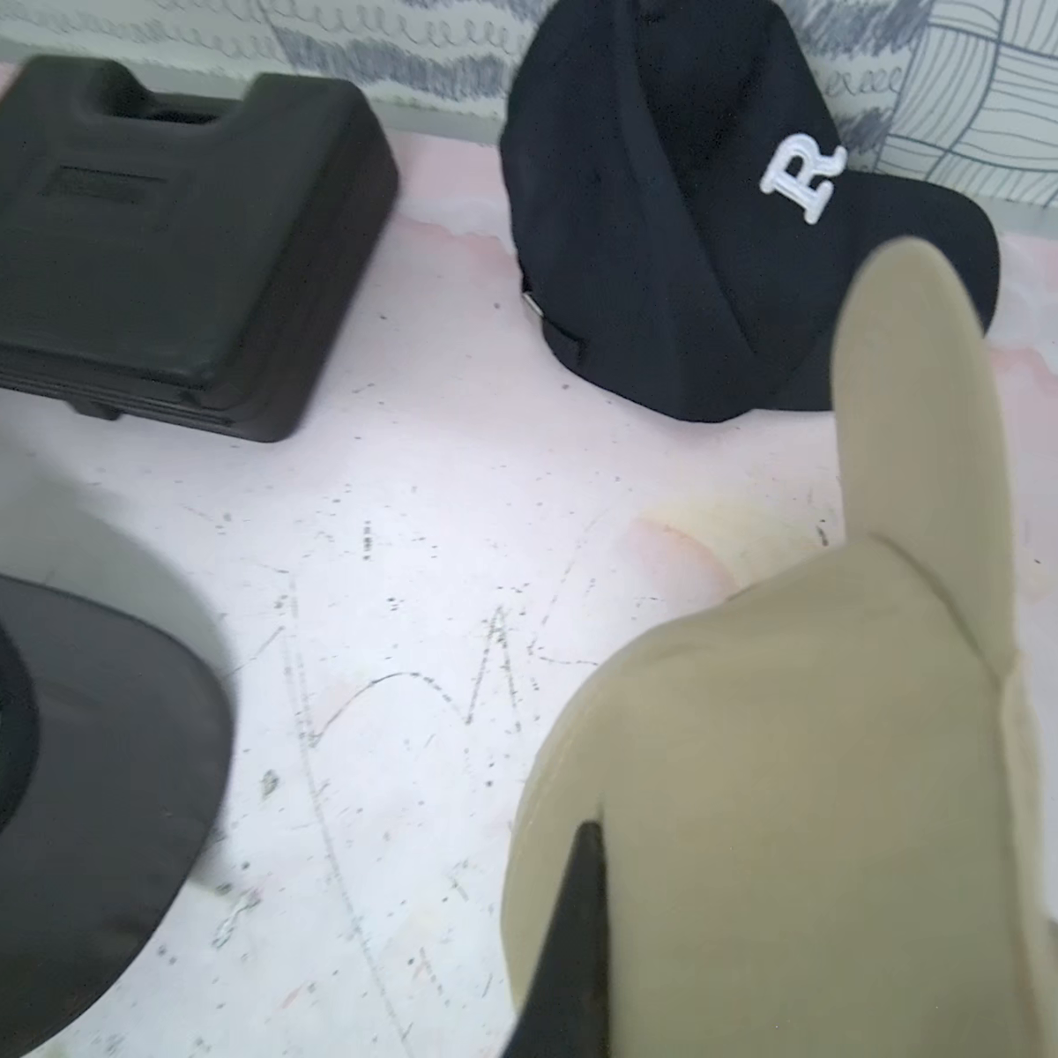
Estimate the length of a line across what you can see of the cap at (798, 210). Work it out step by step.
Physical size ≈ 24.8 cm
Endpoints: (510, 210), (980, 210)
Size in the image = 980 - 510 = 470 px
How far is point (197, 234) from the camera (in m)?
0.294
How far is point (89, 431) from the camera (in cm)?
34.0
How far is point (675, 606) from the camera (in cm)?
27.4
